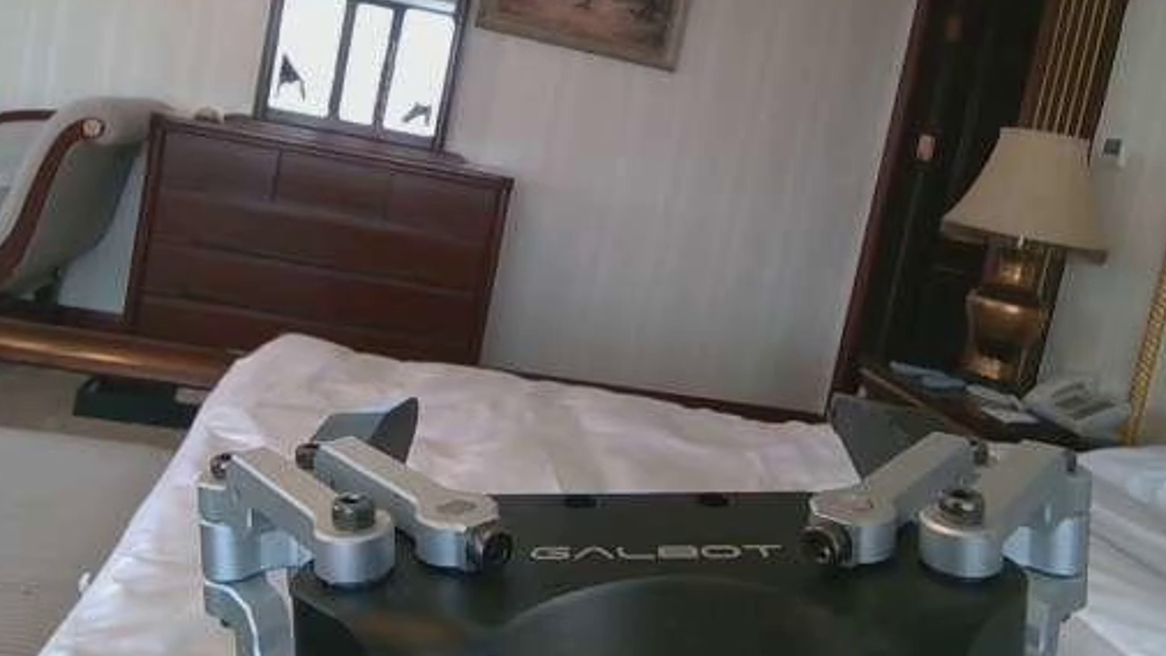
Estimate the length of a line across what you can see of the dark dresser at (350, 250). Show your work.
Real span ≈ 114.6 cm
Edge pixels: (141, 219), (495, 273)
Apparent span = √((495 − 141)² + (273 − 219)²) = 358 px
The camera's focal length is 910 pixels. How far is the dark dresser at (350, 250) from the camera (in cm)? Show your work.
Distance from the camera = focal length × real span ÷ apparent span = 910 × 114.6 ÷ 358 = 291.3 cm
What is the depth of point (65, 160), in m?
2.587
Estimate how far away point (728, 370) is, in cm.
382.3
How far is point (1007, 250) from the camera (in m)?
2.591
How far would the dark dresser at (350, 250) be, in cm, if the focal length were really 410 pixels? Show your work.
Distance from the camera = focal length × real span ÷ apparent span = 410 × 114.6 ÷ 358 = 131.2 cm
